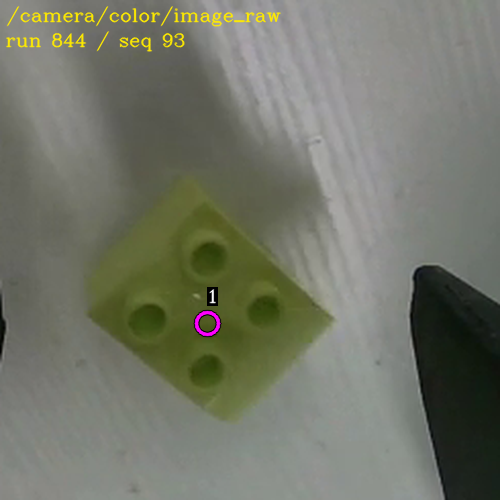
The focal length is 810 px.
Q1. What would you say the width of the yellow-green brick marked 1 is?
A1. Probably around 4.3 cm.

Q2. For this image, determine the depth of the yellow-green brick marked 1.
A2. About 15.5 cm from the camera.

